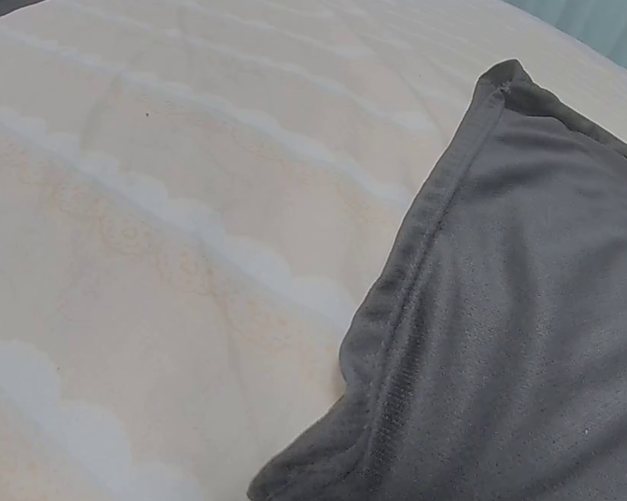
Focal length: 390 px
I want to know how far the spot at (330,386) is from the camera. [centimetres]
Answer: approx. 10.8 centimetres
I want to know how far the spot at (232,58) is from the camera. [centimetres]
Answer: approx. 26.5 centimetres
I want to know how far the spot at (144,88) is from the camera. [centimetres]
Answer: approx. 21.5 centimetres
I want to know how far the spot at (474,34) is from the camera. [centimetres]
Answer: approx. 50.2 centimetres
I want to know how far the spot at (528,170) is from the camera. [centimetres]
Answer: approx. 21.8 centimetres
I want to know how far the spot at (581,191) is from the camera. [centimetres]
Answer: approx. 21.8 centimetres
